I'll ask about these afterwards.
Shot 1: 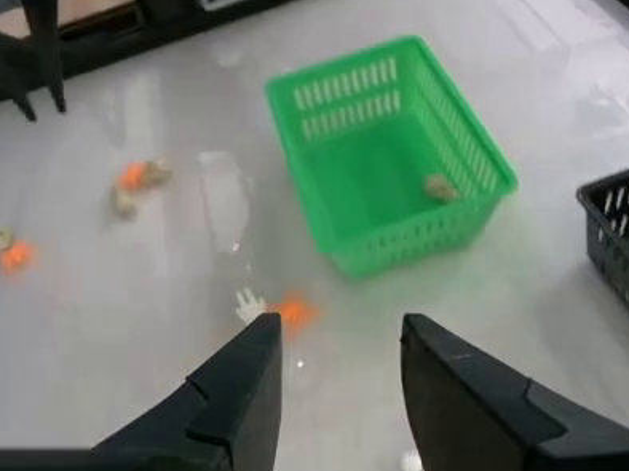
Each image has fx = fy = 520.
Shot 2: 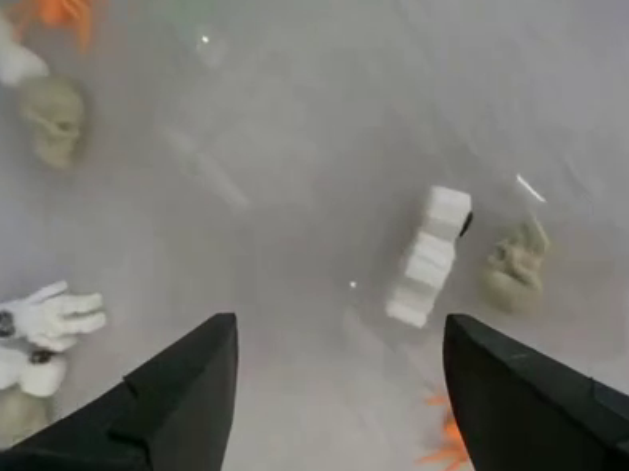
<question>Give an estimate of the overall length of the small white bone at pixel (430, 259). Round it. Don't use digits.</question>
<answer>Four centimetres.</answer>
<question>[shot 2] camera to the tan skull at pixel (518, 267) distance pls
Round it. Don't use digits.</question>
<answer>Thirteen centimetres.</answer>
